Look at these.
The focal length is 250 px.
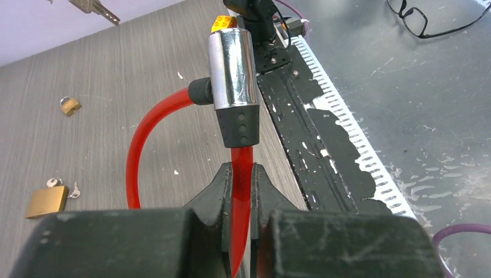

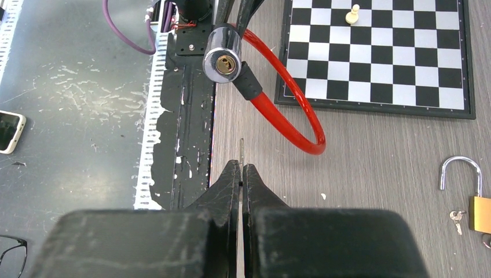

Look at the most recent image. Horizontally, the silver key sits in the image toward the right.
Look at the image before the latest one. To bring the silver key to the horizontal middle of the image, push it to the right.
